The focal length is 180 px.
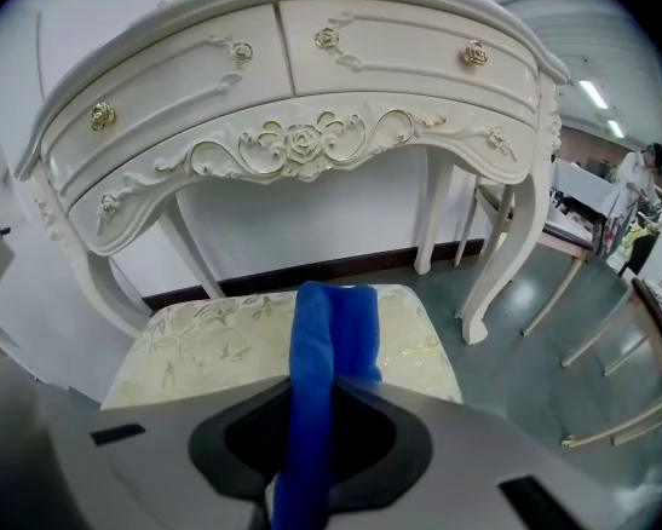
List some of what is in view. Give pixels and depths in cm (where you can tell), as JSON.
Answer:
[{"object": "blue cloth", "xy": [317, 369], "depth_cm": 8.9}, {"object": "white dressing table", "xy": [285, 103]}]

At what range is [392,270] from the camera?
856 millimetres

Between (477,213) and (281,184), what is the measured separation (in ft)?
2.67

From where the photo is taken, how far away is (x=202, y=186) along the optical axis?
519mm

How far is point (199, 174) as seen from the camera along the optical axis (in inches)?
6.44

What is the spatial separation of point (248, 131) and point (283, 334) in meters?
0.20

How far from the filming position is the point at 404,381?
0.10 metres

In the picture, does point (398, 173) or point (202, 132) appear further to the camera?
point (398, 173)

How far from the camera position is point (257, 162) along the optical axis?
0.575 feet

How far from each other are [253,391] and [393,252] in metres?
0.82

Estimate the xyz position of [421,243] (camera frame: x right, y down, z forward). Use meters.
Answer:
(0.373, -0.091, 0.725)

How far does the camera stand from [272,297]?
0.592ft

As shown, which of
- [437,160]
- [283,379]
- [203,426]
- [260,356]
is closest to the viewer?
[203,426]

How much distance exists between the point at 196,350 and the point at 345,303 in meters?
0.14

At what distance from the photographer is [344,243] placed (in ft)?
2.51

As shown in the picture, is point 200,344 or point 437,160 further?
point 437,160

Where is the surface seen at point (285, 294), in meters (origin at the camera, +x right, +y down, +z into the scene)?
(-0.047, 0.030, 0.181)

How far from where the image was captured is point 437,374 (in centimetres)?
10.6
